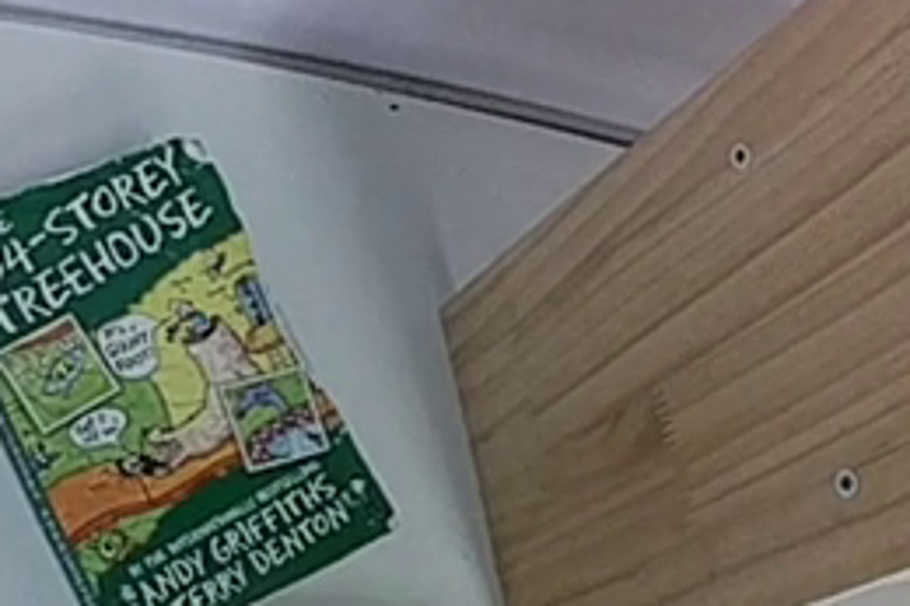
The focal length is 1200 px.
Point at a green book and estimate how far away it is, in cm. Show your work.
Position in the image: (190, 474)
Edge pixels: (52, 182), (257, 600)
Size in pixels = sqrt((257 - 52)**2 + (600 - 182)**2) = 466 px
True size ~ 19.6 cm
Depth = focal length * true size / size in pixels = 1200 * 19.6 / 466 = 50.5 cm
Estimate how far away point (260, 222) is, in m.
0.570
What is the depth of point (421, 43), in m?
0.649
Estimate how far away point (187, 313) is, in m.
0.498
